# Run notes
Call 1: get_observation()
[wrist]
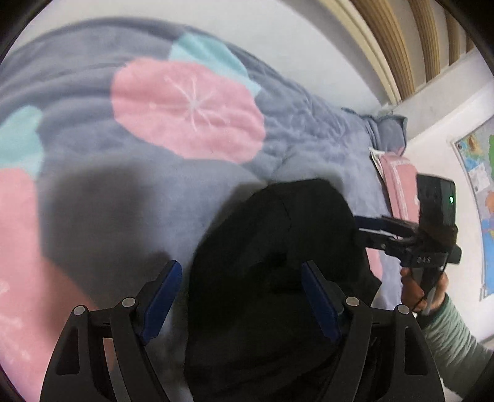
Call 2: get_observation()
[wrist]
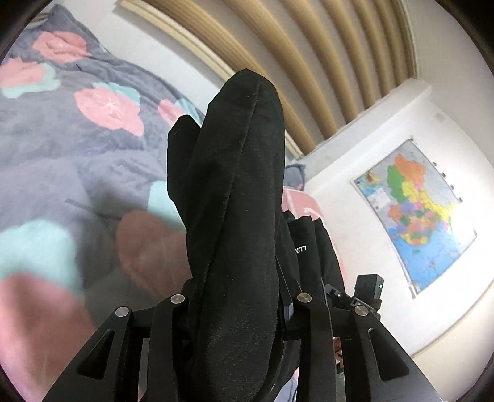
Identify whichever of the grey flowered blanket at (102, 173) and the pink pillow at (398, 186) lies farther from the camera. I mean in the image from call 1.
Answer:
pink pillow
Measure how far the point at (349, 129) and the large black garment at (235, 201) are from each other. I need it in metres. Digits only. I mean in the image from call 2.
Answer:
1.326
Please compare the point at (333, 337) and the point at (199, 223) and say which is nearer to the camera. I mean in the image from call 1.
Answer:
point at (333, 337)
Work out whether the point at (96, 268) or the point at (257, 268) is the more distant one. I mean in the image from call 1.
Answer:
point at (257, 268)
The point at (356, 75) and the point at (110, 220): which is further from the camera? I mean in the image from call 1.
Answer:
point at (356, 75)
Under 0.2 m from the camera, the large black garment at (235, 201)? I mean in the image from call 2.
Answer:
yes
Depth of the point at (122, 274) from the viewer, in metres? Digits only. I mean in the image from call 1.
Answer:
0.108
